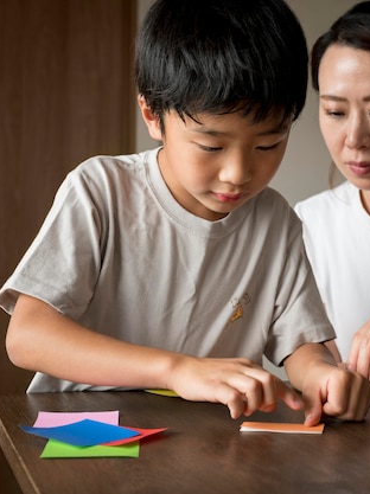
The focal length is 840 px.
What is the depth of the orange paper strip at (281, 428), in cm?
91.2
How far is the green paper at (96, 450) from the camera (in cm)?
79.3
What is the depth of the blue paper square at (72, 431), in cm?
84.9
